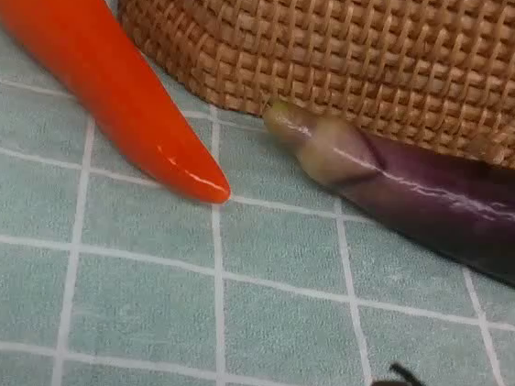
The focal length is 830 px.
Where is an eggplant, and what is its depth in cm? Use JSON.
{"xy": [500, 226], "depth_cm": 29.5}
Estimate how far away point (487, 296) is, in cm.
31.9
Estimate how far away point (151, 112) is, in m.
0.31
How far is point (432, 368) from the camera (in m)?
0.28
